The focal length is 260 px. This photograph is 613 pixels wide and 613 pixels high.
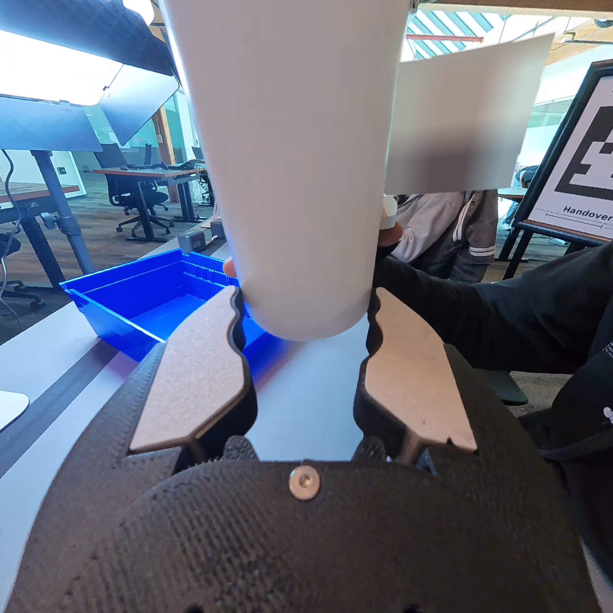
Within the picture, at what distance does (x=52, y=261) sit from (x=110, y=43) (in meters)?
2.303

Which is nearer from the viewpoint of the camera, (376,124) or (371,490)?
(371,490)

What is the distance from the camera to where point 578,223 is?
55.0 centimetres

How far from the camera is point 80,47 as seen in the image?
10.98 inches

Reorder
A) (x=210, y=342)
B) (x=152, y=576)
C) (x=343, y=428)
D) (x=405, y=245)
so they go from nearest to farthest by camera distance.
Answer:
(x=152, y=576), (x=210, y=342), (x=343, y=428), (x=405, y=245)

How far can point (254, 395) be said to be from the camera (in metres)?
0.081

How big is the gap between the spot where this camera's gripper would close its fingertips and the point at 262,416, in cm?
24.2

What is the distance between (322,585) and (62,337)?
58.3cm

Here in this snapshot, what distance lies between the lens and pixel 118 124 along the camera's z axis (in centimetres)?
49.4

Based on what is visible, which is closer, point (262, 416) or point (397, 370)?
point (397, 370)

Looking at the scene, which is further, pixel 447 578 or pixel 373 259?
pixel 373 259

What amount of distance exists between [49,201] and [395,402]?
2260mm

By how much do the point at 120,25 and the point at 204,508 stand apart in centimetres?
50.7

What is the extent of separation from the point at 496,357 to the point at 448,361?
1.254 ft

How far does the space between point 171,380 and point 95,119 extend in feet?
20.767

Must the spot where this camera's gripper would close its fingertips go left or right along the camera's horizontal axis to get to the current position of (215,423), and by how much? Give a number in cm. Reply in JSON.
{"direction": "left", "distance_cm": 2.3}

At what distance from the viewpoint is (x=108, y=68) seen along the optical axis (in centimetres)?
41.1

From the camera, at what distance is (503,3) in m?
3.575

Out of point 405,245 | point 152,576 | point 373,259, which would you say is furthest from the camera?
point 405,245

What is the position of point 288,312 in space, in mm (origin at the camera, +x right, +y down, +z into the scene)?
(-8, 2, 111)

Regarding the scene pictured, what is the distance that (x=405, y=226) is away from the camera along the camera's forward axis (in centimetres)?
97.1

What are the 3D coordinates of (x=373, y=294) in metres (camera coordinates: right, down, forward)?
(0.031, -0.006, 0.121)

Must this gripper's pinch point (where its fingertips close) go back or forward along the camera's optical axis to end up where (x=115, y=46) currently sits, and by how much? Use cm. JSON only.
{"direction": "forward", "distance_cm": 16.1}

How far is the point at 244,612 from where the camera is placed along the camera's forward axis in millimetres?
36

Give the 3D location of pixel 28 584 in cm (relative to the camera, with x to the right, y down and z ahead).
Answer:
(-4.4, 4.4, 4.1)

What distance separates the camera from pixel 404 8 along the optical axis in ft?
0.207

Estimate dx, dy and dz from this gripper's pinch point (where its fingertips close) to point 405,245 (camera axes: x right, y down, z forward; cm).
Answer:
(35.4, -20.9, 77.4)
